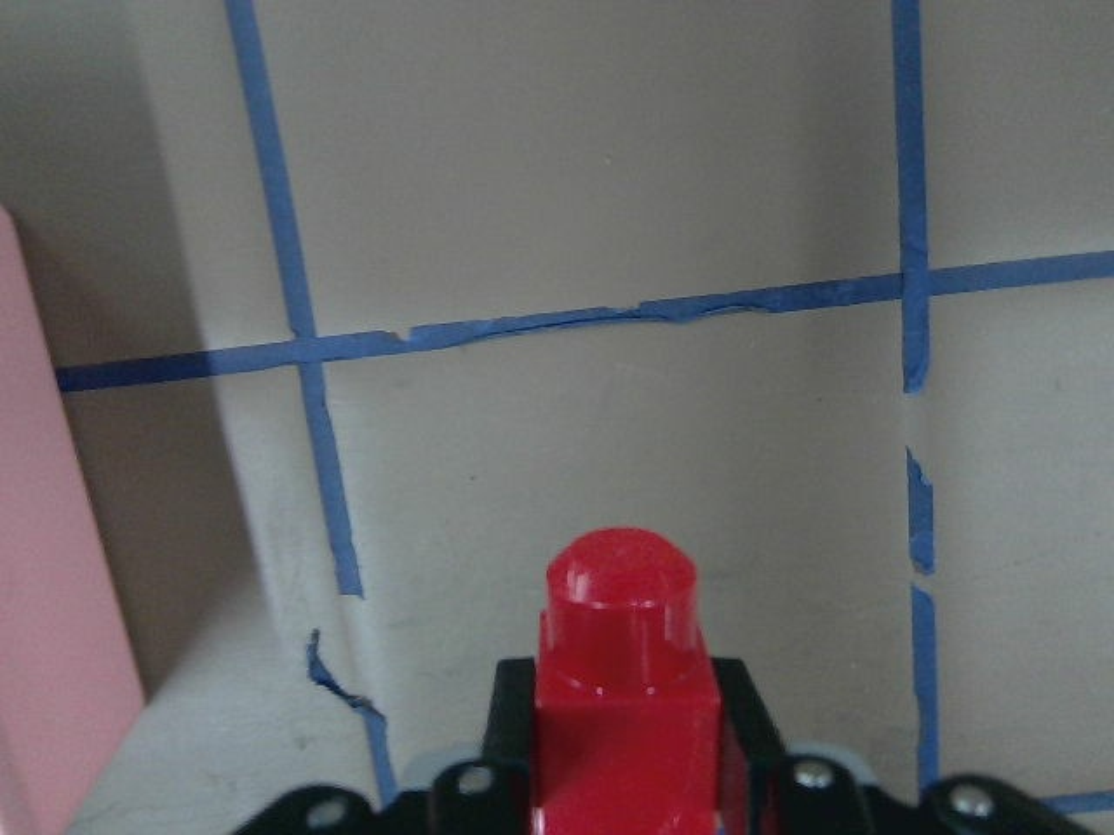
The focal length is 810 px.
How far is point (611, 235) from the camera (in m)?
0.307
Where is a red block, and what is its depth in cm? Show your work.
Location: (629, 694)
Endpoints: (536, 681), (714, 681)
Size in pixels = 714 - 536 = 178 px
Real size: about 3.2 cm
Distance from the camera = focal length * real size / size in pixels = 810 * 3.2 / 178 = 14.6 cm
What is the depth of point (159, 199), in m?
0.305
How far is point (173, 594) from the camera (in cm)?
34.1
